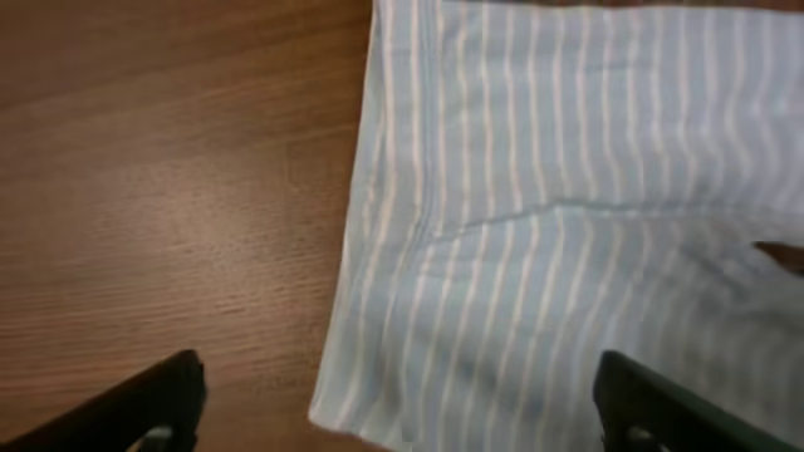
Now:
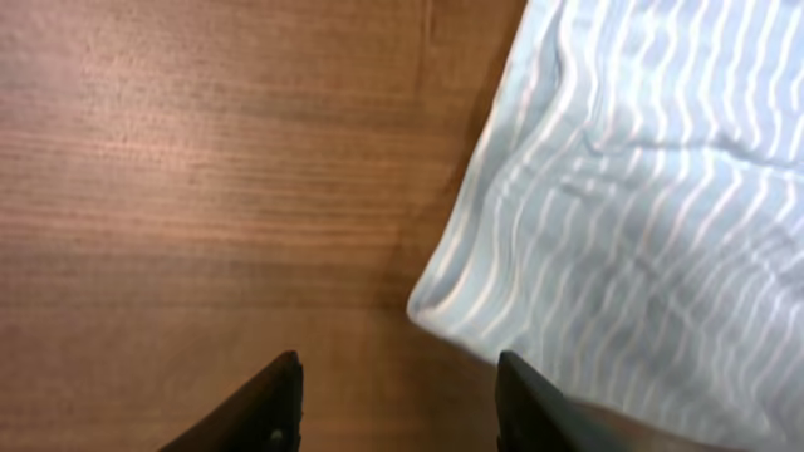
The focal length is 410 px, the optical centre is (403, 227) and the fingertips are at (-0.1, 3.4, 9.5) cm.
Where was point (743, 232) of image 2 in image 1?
[618, 280]
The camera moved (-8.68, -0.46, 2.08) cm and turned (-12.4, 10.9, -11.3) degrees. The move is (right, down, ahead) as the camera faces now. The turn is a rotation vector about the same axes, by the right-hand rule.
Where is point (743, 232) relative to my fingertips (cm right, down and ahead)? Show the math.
In image 1: (618, 280)
Lens distortion: small
Corrected for the turn = (618, 280) rotated by (12.4, -10.9, 11.3) degrees = (520, 221)
Disparity in x = 520 − 743 = -223 px
Pixels from centre = 520 − 403 = 117 px
Depth = (focal length × move right − pixels from centre × move ahead) / disparity = (410 × (-8.68) − 117 × 2.08) / (-223) = (-3558.8 − 243.36) / (-223) = -3802.16 / (-223) = 17.1 cm
Right of the camera ≈ 14.4 cm
Down from the camera ≈ 0.2 cm
Offset = (right, down, depth) − fingertips = (14.4, 0.2, 17.1) − (-0.1, 3.4, 9.5) = (14.5, -3.2, 7.6) cm
Between the fingers? no
